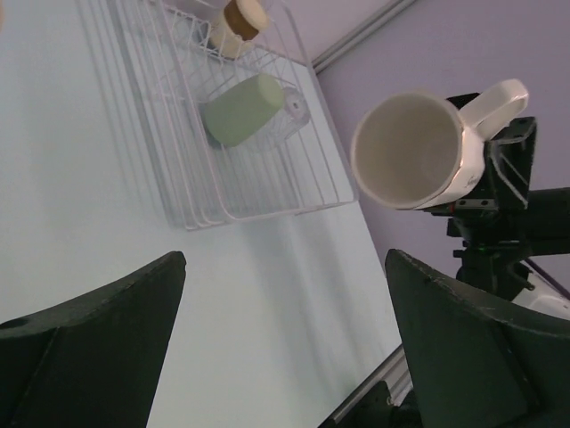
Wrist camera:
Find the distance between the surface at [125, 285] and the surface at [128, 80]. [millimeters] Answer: Approximately 447 mm.
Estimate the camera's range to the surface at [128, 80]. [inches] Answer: 18.3 in from the camera.
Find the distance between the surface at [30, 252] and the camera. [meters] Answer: The camera is 0.322 m from the surface at [30, 252].
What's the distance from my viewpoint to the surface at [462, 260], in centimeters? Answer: Somewhere near 43.8 cm.
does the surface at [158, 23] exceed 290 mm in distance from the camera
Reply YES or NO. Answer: YES
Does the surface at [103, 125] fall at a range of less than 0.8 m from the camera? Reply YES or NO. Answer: YES
